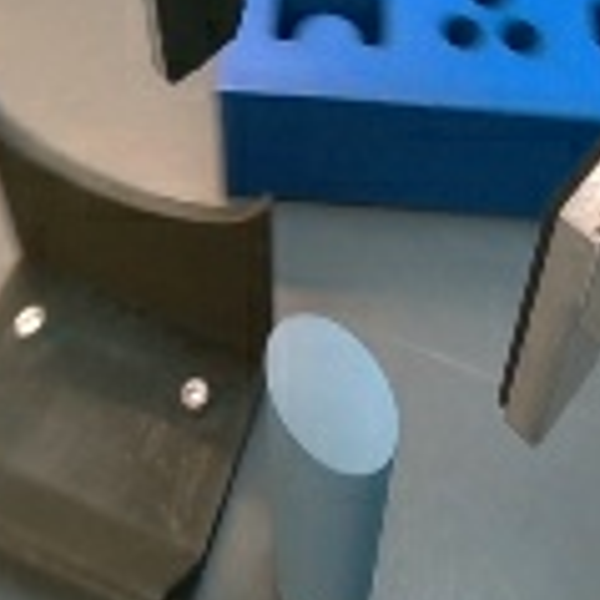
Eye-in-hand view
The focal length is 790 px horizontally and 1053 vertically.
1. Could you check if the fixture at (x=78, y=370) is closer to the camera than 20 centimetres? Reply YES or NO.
NO.
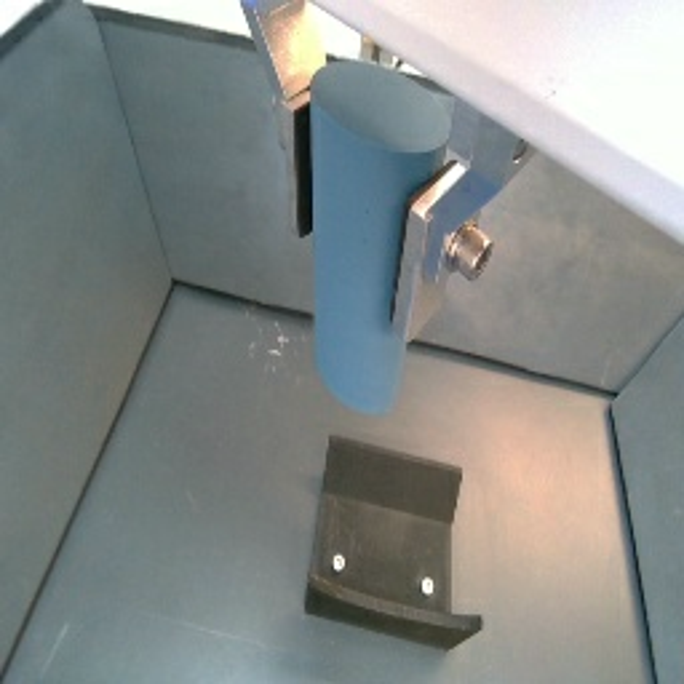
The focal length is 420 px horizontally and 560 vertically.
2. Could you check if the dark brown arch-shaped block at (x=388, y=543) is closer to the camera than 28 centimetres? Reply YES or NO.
NO.
